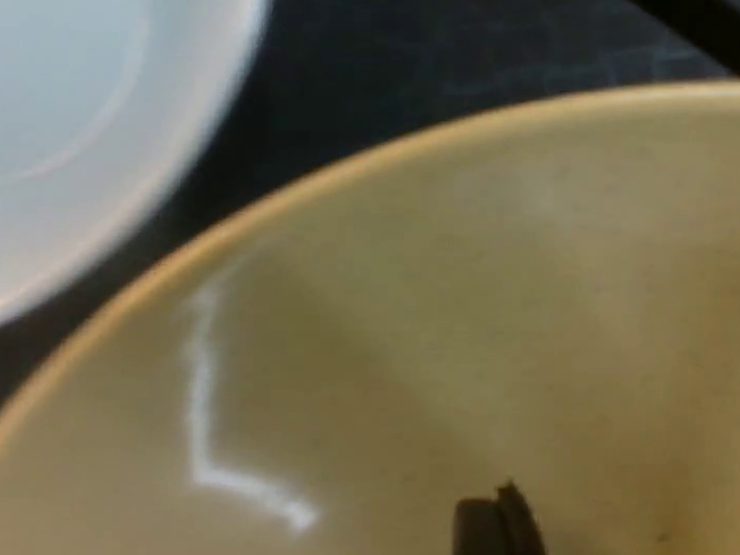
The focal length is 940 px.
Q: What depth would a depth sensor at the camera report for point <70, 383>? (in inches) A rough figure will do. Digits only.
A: 5
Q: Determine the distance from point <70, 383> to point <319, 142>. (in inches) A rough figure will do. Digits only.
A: 3
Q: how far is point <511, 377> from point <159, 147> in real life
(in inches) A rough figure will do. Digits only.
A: 3
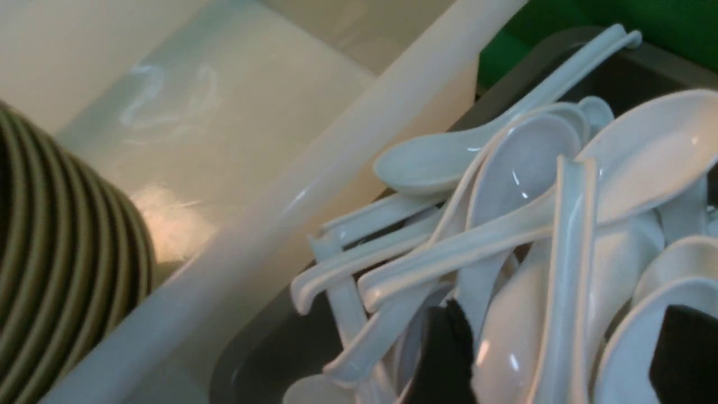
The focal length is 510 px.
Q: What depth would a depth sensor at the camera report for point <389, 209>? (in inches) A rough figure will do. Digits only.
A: 9
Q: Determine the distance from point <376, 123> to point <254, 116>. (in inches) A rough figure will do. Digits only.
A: 9
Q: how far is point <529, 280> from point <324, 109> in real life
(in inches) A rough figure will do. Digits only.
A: 11
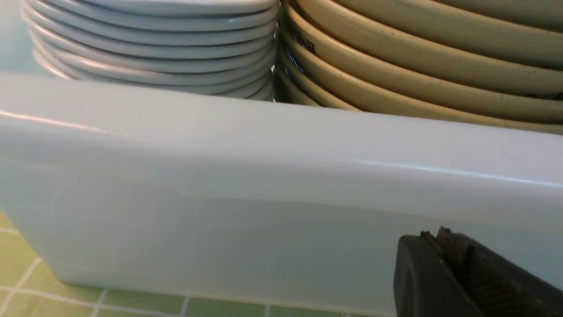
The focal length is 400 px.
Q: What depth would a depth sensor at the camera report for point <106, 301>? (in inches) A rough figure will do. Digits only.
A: 9
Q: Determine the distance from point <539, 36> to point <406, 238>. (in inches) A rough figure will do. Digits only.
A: 5
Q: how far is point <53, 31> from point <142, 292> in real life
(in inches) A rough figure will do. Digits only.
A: 6
